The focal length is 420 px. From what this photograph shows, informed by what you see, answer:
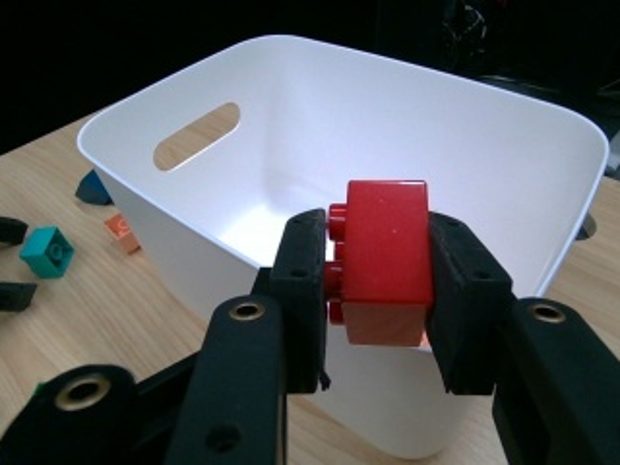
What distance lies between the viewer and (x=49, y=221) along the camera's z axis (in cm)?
42.6

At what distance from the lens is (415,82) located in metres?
0.276

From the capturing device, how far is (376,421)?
0.688ft

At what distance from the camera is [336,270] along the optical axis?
96mm

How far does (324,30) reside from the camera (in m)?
1.246

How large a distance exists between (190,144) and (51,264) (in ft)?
0.663

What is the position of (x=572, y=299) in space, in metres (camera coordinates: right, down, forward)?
(0.200, 0.051, 0.307)

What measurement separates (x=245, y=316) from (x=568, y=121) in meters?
0.228

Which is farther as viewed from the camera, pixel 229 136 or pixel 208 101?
pixel 229 136

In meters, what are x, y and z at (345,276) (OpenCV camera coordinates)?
(0.008, 0.010, 0.094)

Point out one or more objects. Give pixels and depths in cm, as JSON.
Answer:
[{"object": "red brick", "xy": [384, 256], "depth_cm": 9.5}]

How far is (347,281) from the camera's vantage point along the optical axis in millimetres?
93

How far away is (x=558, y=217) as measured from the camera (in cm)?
23.9

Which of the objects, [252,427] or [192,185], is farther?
[192,185]

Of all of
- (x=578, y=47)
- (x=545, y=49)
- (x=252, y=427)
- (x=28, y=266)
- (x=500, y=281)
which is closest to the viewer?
(x=252, y=427)

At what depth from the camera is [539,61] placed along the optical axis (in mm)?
1679

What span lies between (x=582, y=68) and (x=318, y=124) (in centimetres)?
156.3

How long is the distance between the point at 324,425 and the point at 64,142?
46.3 cm
